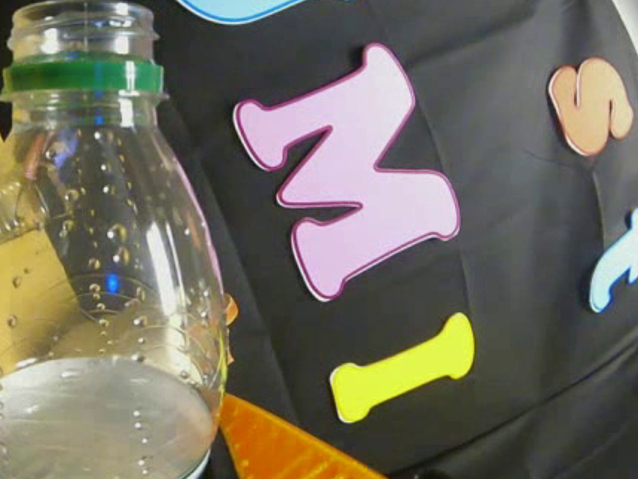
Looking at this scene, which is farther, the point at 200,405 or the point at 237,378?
the point at 237,378

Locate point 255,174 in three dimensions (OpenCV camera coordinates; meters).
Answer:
(-0.088, -0.103, 0.673)

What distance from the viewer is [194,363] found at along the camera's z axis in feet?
0.308

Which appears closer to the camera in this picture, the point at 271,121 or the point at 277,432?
the point at 277,432

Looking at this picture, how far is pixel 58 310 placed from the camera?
0.077 metres

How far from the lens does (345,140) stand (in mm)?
697

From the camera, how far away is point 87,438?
81 mm

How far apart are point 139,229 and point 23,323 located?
30 mm

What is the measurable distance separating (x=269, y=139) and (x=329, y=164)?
9.5 cm

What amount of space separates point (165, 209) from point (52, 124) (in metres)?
0.028

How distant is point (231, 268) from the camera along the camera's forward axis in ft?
2.269

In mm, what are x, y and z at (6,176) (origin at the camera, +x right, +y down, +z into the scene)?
(-57, -13, 75)

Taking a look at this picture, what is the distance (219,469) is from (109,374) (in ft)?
0.138

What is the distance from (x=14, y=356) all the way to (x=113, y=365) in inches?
0.76

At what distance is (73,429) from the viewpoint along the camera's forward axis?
0.080 meters

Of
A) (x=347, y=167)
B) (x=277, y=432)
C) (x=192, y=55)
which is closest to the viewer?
(x=277, y=432)

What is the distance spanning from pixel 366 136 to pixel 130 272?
65.6 cm

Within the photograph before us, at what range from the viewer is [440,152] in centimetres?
74.8

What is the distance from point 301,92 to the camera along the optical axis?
26.36 inches

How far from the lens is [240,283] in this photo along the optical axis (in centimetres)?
69.9

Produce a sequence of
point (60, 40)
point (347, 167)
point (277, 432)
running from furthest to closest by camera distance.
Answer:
1. point (347, 167)
2. point (277, 432)
3. point (60, 40)

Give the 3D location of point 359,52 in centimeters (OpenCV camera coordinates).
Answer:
(8.0, -30.5, 68.5)

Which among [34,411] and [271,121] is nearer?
[34,411]
